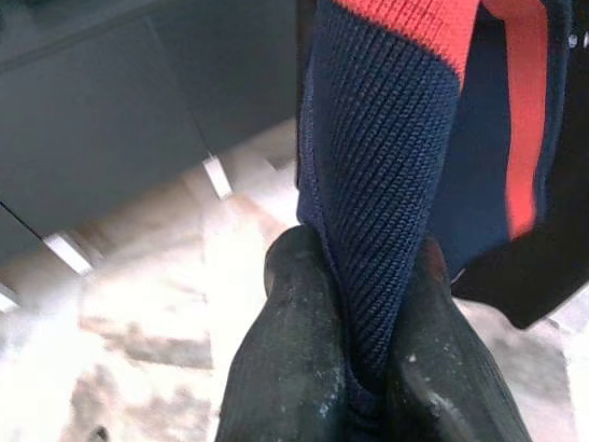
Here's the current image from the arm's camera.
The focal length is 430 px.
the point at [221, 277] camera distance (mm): 980
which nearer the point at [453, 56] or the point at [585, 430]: point at [453, 56]
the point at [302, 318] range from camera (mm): 61
